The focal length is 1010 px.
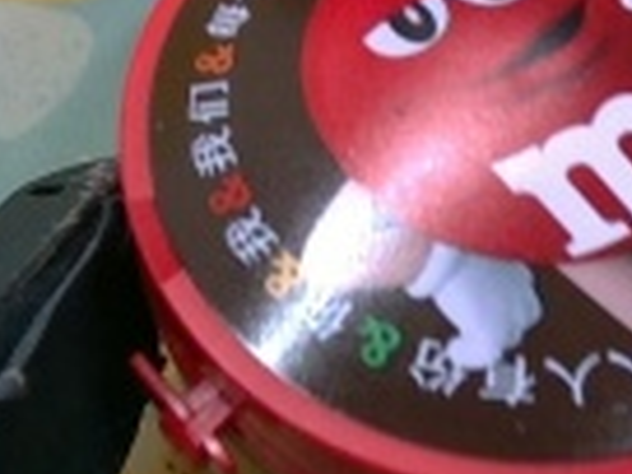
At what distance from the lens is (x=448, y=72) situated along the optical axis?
69mm

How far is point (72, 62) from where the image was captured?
0.333ft

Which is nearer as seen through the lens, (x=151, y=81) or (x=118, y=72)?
(x=151, y=81)

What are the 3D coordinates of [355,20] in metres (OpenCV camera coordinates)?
(0.003, -0.016, 0.072)

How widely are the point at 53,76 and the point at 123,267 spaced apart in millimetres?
27

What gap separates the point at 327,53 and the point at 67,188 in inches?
1.04

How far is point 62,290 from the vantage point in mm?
75

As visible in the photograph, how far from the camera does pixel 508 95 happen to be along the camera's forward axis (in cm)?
6.8

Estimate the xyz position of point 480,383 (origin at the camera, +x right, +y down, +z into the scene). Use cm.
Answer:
(1.1, 1.0, 6.8)

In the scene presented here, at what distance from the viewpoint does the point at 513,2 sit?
2.81 inches

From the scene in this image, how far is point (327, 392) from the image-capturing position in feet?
0.212

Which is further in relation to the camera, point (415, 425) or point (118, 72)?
point (118, 72)

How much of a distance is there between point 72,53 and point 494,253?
1.99 inches

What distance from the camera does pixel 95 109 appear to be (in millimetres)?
101

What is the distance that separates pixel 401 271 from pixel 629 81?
0.079ft

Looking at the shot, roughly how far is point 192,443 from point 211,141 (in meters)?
0.020

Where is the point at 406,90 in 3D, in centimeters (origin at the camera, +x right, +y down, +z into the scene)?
(0.6, -1.0, 6.9)

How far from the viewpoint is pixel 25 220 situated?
3.18 inches

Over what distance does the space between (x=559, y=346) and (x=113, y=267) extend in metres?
0.036

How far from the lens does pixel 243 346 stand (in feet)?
0.214
